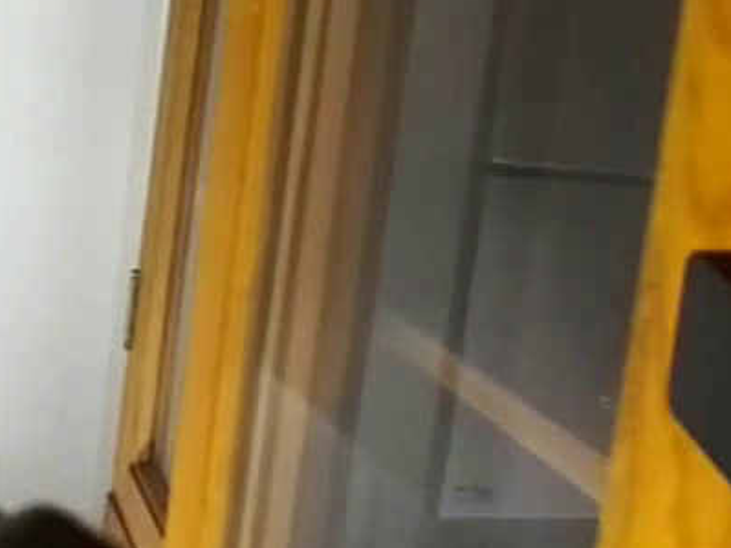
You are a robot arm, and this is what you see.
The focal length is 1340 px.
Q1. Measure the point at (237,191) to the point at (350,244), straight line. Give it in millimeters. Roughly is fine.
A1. 82 millimeters

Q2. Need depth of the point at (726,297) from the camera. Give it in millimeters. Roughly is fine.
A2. 162 millimeters

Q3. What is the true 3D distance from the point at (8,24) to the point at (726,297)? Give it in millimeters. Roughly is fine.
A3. 2550 millimeters

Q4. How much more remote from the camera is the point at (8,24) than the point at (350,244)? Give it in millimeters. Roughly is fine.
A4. 1854 millimeters

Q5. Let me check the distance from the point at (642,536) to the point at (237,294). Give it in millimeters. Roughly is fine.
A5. 366 millimeters

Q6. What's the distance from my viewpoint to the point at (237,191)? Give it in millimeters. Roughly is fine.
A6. 746 millimeters

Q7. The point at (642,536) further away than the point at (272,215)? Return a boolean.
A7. False

